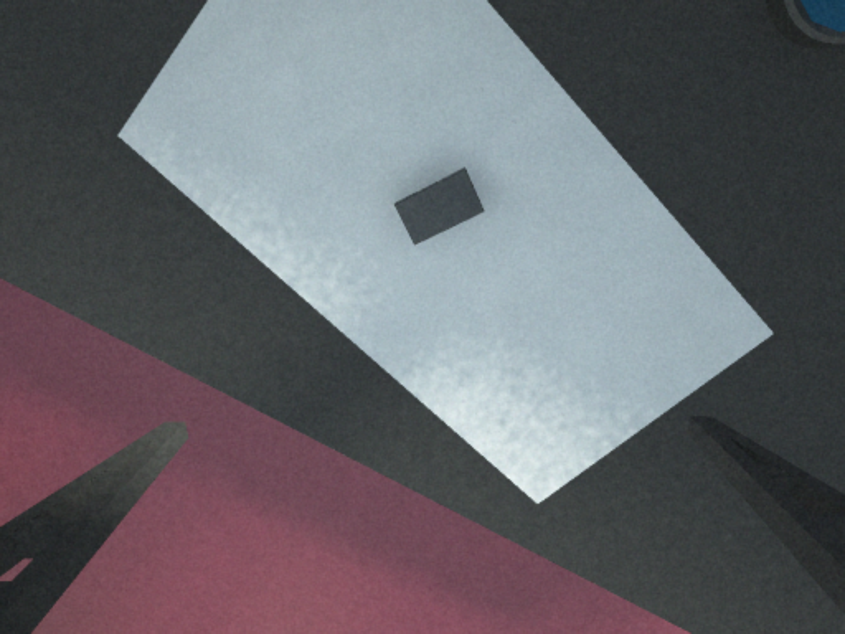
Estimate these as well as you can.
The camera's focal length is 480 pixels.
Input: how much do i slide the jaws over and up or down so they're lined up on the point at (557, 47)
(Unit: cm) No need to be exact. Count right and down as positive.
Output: (+9, -12)
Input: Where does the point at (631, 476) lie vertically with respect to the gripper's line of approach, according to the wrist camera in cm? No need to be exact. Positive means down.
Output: +24
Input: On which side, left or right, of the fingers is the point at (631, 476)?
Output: right
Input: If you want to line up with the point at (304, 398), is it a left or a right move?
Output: left
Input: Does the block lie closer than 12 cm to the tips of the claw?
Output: nope
